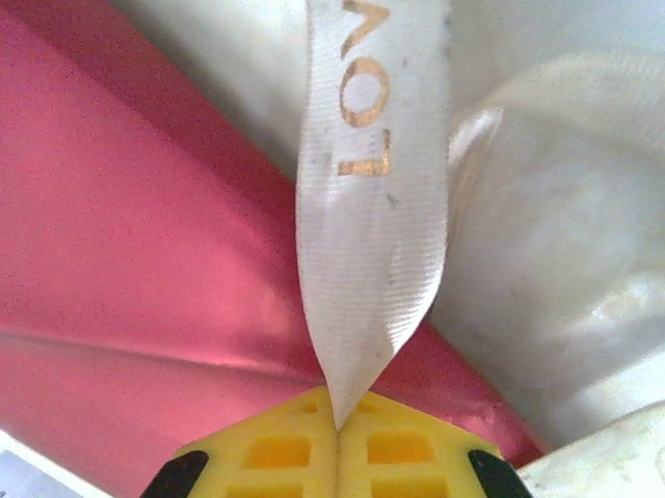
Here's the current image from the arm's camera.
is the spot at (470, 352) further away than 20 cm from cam no
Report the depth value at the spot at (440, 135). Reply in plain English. 6.7 cm or so.
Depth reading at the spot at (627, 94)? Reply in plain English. Around 7.2 cm.
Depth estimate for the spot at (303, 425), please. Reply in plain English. Its depth is about 7.2 cm.
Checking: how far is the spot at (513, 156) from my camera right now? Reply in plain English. Maybe 8.6 cm.
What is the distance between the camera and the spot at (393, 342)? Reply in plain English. Its depth is about 7.5 cm.
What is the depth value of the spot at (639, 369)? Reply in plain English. 10.5 cm, roughly.
